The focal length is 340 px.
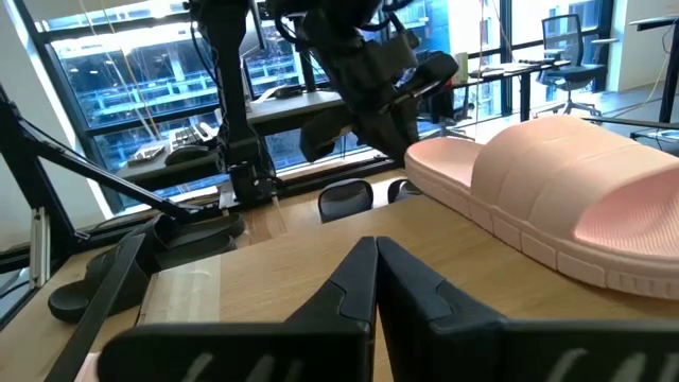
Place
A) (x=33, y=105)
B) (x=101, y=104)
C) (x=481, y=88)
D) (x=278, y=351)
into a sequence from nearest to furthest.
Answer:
(x=278, y=351) < (x=33, y=105) < (x=101, y=104) < (x=481, y=88)

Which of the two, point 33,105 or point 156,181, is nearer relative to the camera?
point 156,181

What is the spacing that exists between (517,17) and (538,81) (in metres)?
0.84

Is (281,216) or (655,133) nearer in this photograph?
(281,216)

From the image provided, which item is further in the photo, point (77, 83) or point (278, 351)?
point (77, 83)

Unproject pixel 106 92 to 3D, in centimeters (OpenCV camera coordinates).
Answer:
(-211.3, -86.5, 299.5)

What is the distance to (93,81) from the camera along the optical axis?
294.0 cm

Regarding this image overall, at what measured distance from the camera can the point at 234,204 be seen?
2.413 ft

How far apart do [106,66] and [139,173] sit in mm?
2687

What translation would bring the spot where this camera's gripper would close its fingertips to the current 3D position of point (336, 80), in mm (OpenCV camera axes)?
(-21, -143, 276)

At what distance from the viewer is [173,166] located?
96.9 cm

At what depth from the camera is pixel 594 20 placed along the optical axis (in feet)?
13.13

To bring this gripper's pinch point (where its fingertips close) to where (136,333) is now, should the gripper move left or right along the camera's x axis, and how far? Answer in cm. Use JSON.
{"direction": "left", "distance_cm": 3.2}

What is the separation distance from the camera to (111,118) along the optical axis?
307.0cm

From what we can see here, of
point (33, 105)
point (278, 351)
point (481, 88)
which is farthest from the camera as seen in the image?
point (481, 88)

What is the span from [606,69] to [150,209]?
470.4 cm

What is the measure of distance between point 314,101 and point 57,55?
291.7 cm

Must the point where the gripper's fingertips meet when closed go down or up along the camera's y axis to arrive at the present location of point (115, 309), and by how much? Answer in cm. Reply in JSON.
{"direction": "down", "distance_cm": 14.1}

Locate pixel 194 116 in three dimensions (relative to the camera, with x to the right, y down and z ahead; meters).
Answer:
(-1.442, -0.712, 3.253)

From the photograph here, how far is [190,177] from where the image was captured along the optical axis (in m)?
0.98

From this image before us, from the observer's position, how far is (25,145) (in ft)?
1.95

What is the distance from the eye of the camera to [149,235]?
1.806 feet

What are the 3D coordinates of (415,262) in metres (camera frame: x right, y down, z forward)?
(0.017, 0.018, 0.085)

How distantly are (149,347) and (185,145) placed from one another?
3.676 feet

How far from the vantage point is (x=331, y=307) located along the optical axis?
0.06m

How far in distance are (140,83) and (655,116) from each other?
4676 millimetres

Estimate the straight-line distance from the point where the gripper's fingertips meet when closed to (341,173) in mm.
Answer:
719
